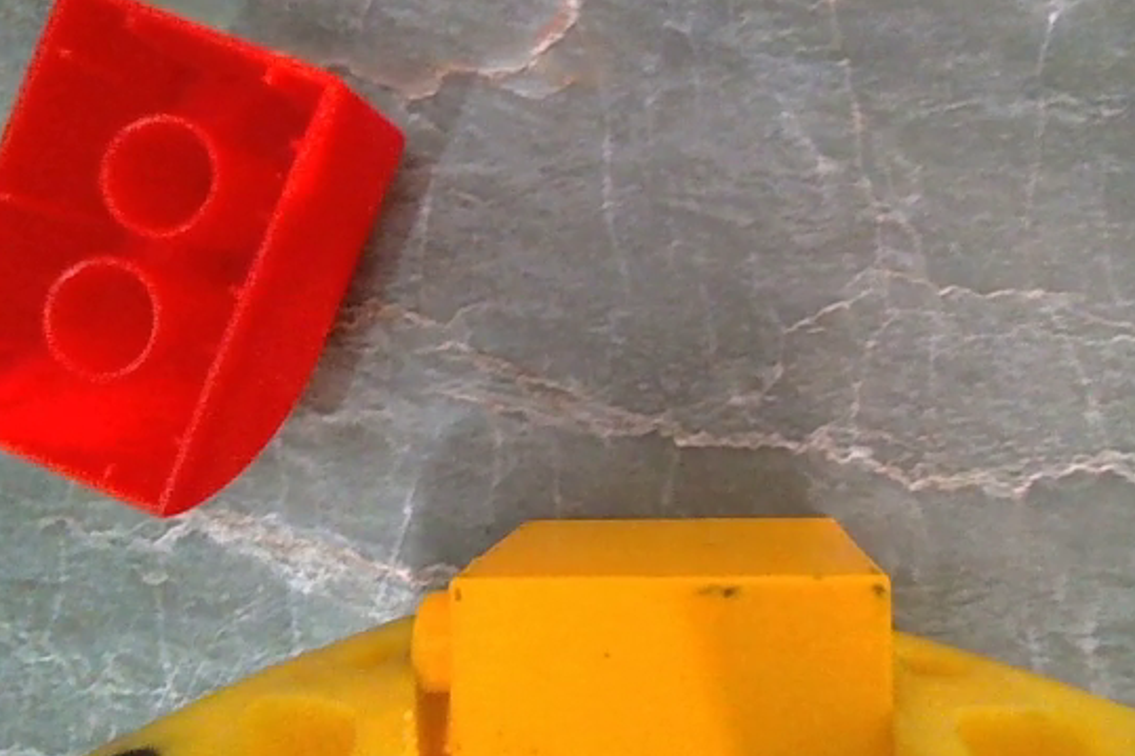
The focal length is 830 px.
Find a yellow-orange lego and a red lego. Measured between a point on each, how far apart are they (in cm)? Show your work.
Yellow-orange lego: pixel (666, 700), depth ≈ 7.2 cm
Red lego: pixel (161, 321), depth ≈ 8.3 cm
Offset across the image ≈ 6.1 cm
Depth offset = 8.3 - 7.2 = 1.1 cm
Total distance = sqrt(offset across the image^2 + depth offset^2) = sqrt(6.1^2 + 1.1^2) = 6.2 cm
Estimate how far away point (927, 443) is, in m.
0.10
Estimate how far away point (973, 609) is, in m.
0.10
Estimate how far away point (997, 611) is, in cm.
9.9
